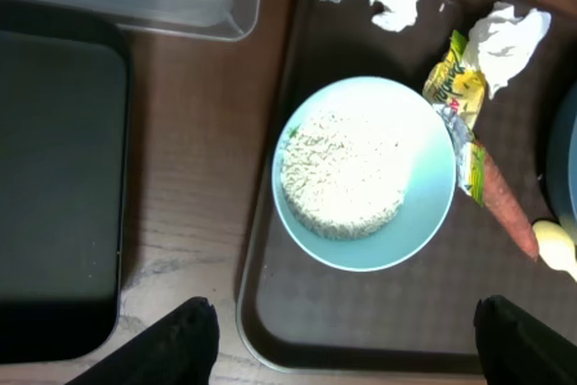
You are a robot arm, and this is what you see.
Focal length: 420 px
In the gripper's forward direction, the gap from the tips to the yellow spoon near (555, 245) measures 21 centimeters.
To be in line with the yellow spoon near (555, 245), the fingertips should slide 18 centimeters to the right.
To bring the tool in line with the bowl near (379, 251), nudge it right.
